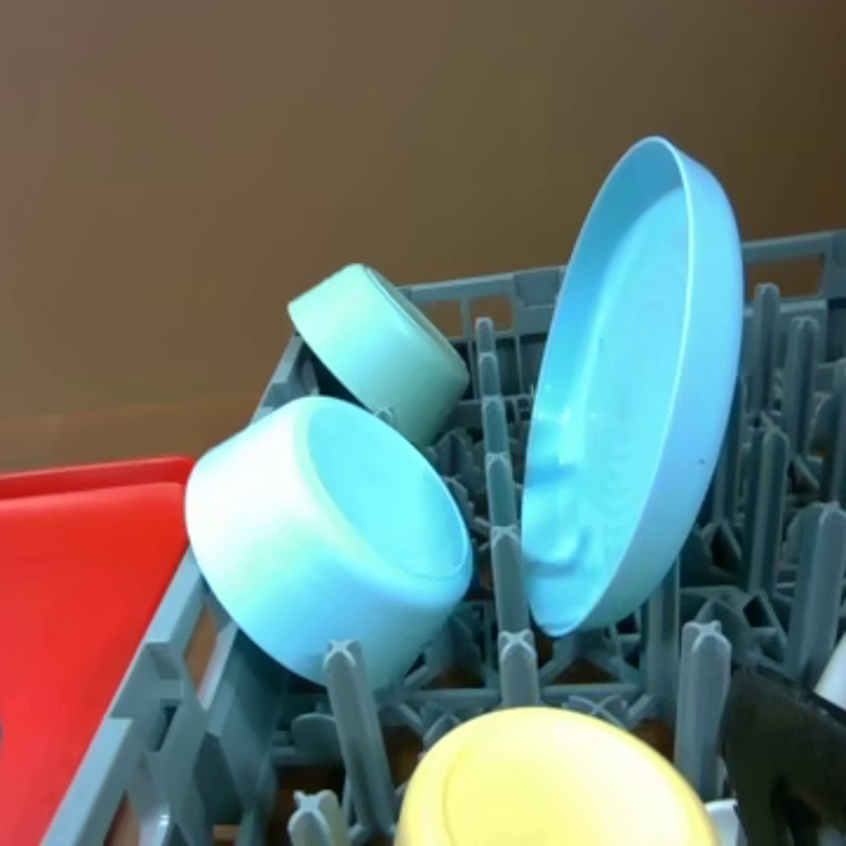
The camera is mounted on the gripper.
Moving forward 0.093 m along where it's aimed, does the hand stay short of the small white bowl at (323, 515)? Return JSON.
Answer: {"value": true}
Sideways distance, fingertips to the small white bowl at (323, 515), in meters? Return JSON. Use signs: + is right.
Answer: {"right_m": -0.013}
